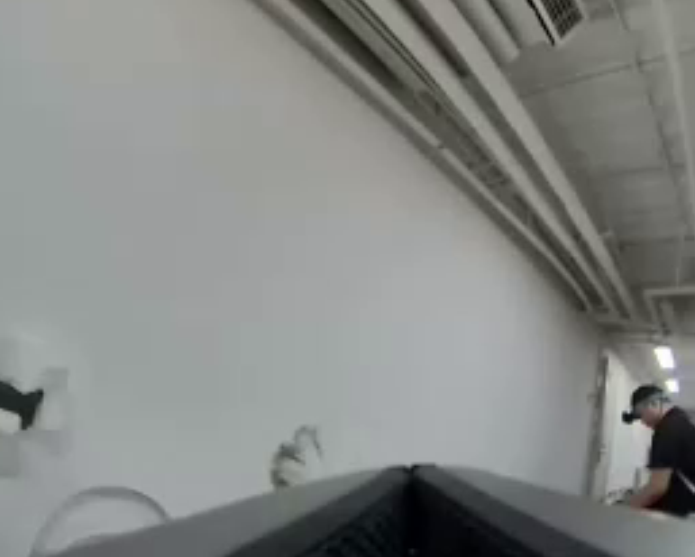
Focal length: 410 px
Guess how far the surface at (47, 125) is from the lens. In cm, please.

86.6 cm or so.

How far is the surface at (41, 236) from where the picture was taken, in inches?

34.1 in.

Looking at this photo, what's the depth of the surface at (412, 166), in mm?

About 1771 mm from the camera.

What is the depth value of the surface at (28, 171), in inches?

Somewhere near 33.1 in.

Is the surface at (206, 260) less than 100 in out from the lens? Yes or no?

yes

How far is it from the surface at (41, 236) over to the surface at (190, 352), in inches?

Just about 18.9 in.

